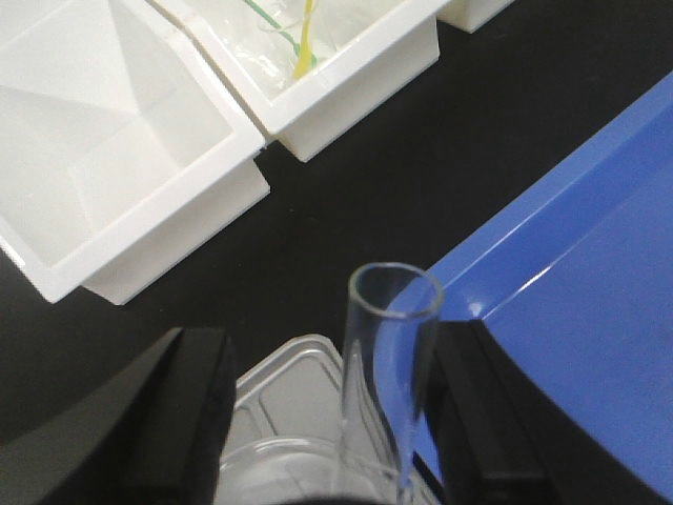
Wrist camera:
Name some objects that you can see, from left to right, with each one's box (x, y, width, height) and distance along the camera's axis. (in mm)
1. white plastic bin: [0, 0, 268, 304], 459 mm
2. white plastic bin: [150, 0, 296, 161], 323 mm
3. yellow plastic object: [293, 0, 20, 79], 407 mm
4. blue plastic tray: [431, 74, 242, 425], 248 mm

